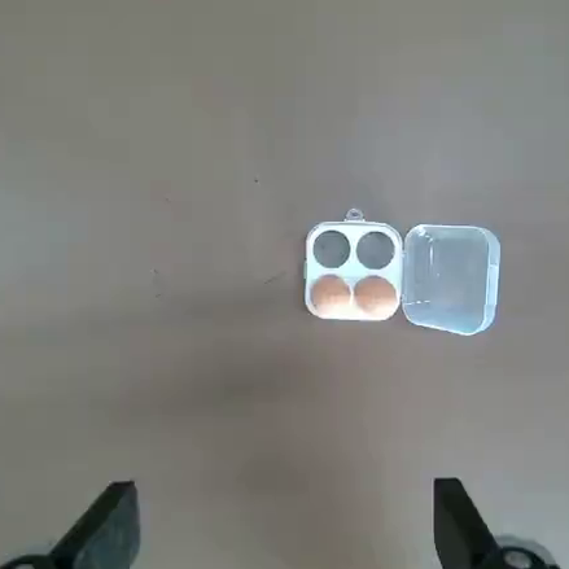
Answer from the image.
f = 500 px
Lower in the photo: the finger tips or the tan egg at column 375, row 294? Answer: The finger tips
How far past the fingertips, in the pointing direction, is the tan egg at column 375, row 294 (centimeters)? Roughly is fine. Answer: 38 centimeters
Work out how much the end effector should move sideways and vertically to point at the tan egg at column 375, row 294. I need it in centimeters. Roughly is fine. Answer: Right 7 centimeters, up 2 centimeters
